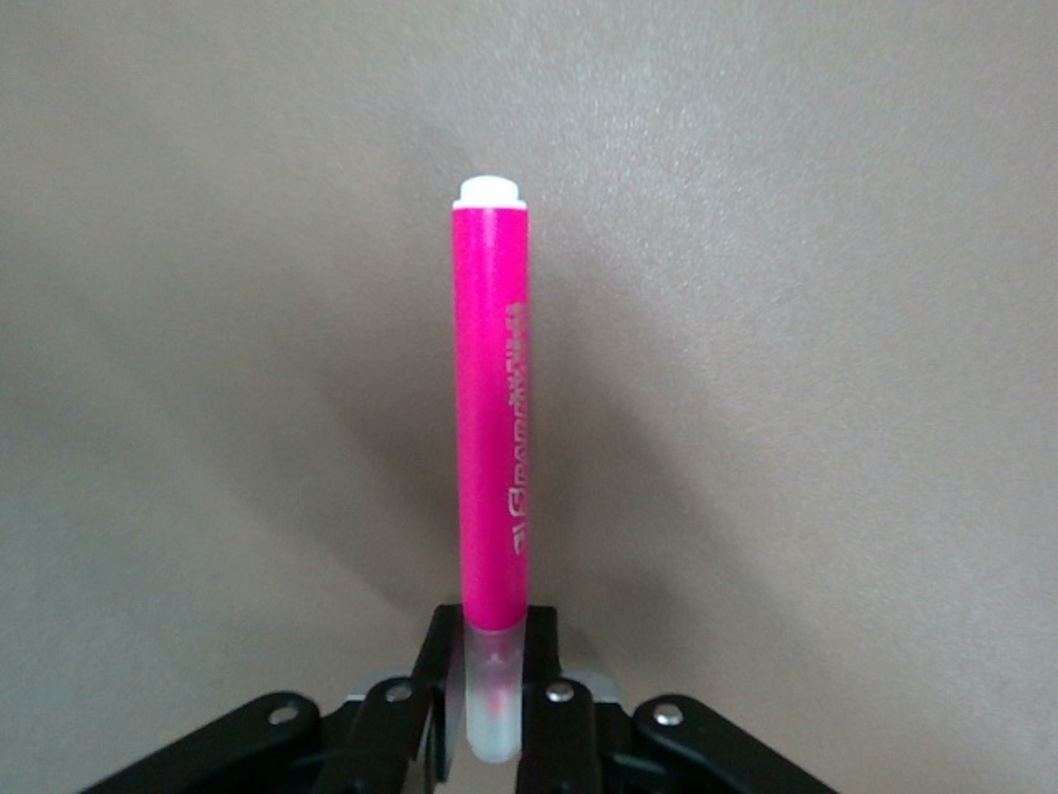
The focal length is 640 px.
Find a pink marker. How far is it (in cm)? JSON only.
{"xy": [490, 215], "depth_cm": 11.7}
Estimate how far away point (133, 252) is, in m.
0.15
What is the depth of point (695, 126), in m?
0.14
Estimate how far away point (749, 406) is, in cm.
15.5
